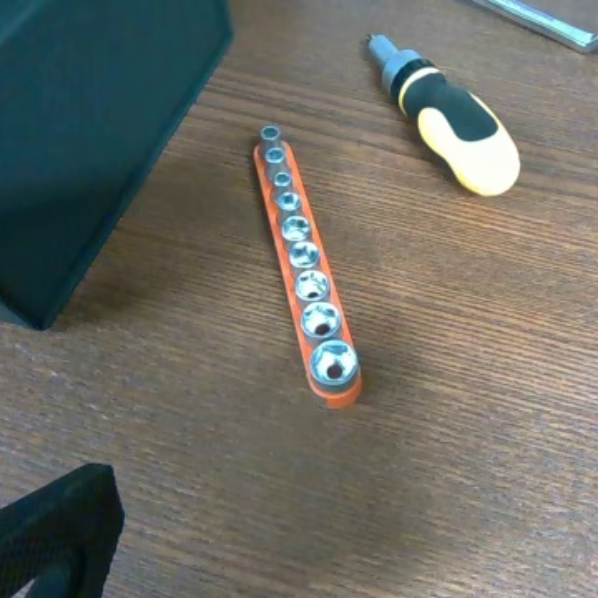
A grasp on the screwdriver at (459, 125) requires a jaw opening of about 0.025 m.
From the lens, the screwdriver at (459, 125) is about 0.219 m away.
